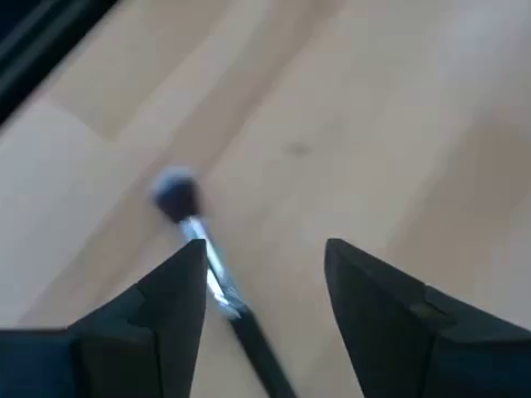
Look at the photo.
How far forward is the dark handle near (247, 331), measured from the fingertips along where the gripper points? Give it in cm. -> Approx. 4.3 centimetres.
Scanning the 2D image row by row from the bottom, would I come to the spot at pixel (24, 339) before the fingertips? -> Yes.
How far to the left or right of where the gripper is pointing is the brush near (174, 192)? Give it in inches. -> About 1.5 inches left, I think.
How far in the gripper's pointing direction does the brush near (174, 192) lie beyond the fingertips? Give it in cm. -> Roughly 7.8 centimetres ahead of the tips.
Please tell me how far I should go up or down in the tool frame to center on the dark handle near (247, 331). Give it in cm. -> It's 6.3 centimetres down in the gripper's frame.
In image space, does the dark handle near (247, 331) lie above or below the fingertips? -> The dark handle near (247, 331) appears below the fingertips in the picture.
